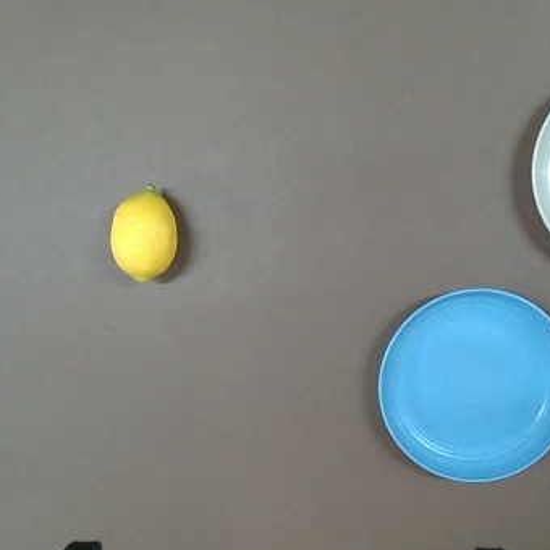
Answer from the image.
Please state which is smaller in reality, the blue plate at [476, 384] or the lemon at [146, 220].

The lemon

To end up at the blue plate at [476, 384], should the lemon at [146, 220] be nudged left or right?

Right

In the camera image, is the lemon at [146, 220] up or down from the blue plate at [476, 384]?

Up

